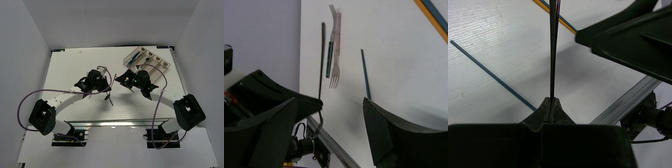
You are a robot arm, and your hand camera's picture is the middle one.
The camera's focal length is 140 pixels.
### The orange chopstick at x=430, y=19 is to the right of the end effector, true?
yes

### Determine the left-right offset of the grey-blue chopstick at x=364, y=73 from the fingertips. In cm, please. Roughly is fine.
right: 7 cm

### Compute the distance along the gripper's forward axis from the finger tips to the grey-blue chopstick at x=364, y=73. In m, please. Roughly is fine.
about 0.13 m

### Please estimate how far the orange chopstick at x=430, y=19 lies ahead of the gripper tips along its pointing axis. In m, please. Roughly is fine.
about 0.11 m

